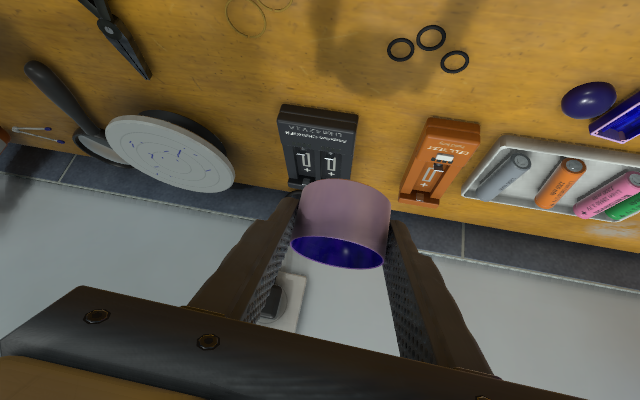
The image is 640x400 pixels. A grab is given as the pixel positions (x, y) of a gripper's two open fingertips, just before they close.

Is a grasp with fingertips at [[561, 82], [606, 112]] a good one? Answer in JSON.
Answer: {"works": false, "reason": "blocked"}

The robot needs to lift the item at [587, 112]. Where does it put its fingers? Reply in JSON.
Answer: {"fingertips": [[552, 132], [637, 55]]}

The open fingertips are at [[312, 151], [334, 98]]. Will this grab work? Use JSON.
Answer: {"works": true}

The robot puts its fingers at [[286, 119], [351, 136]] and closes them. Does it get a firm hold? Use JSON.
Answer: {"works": false, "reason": "too_narrow"}

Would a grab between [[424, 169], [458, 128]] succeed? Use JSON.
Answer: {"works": false, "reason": "too_narrow"}

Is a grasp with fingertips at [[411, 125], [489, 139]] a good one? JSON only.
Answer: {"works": false, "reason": "off_balance"}

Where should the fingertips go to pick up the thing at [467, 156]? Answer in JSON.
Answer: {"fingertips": [[399, 158], [468, 169]]}

